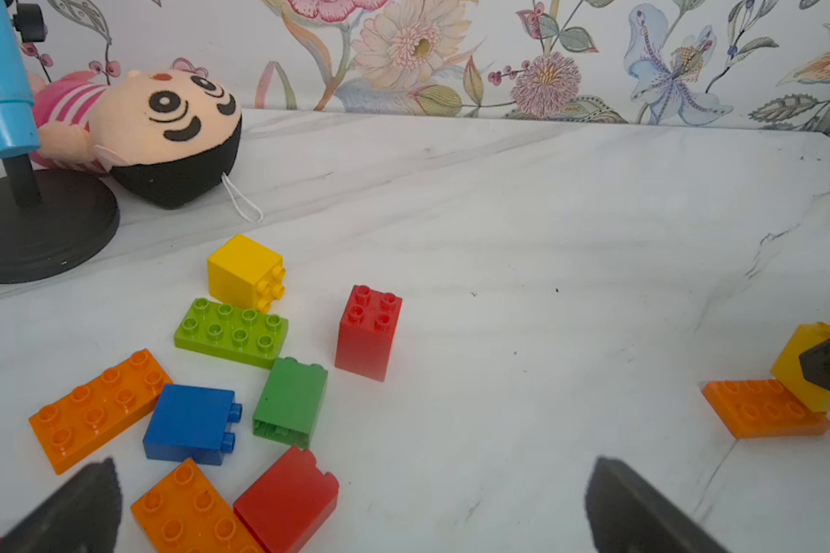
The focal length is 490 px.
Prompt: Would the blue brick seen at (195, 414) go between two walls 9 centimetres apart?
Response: yes

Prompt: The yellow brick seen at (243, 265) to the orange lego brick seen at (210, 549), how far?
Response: roughly 14.7 centimetres

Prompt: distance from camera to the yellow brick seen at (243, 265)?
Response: roughly 31.3 centimetres

